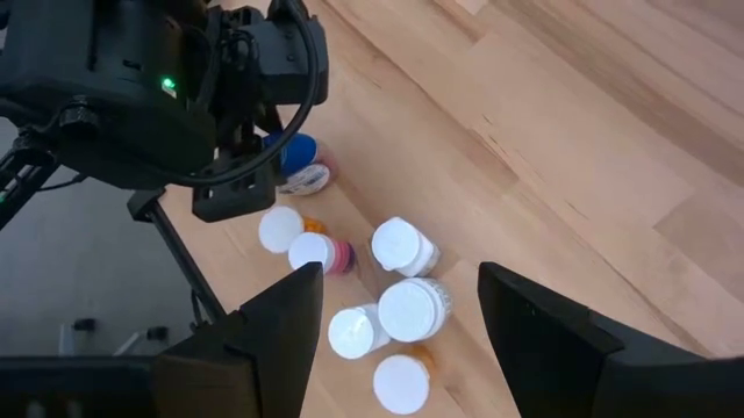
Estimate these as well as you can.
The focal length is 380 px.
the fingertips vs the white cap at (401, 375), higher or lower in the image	higher
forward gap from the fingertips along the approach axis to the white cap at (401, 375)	14 centimeters
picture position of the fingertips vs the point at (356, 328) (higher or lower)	higher
